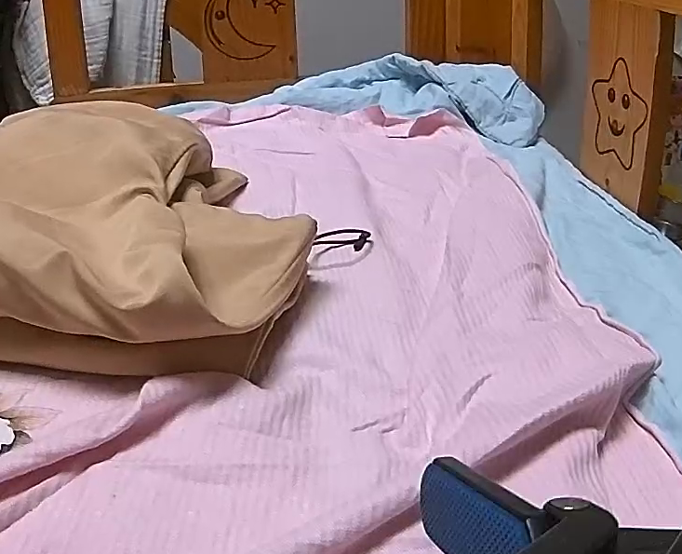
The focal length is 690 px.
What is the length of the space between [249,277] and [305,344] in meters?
0.05

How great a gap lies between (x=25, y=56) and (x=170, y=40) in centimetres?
27.2

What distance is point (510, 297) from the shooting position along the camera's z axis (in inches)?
16.51

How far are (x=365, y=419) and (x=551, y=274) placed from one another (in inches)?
8.03

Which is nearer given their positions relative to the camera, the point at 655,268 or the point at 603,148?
the point at 655,268

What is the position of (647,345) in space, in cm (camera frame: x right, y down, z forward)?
(17.7, 3.7, 37.1)

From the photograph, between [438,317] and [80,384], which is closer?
[80,384]

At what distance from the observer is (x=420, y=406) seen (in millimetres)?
344

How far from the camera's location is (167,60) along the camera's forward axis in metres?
1.23

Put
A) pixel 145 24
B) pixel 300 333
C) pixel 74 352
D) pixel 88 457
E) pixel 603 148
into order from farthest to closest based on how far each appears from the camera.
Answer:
1. pixel 145 24
2. pixel 603 148
3. pixel 300 333
4. pixel 74 352
5. pixel 88 457

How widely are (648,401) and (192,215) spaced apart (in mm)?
287

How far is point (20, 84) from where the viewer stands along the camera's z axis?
1.13 meters

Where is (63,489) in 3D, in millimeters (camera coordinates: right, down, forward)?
(-119, 94, 278)

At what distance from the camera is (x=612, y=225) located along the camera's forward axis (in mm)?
575

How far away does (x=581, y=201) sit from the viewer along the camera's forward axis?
2.022 feet

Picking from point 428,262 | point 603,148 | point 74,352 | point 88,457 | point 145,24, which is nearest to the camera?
point 88,457

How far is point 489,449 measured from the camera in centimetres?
28.0

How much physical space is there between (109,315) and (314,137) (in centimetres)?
44.1

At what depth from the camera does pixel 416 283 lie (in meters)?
0.47

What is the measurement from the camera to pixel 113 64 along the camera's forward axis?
1.20 metres

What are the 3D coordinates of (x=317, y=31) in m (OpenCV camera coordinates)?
(-0.060, -0.880, 2.403)

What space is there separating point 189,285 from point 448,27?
0.66 meters

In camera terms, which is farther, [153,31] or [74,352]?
[153,31]
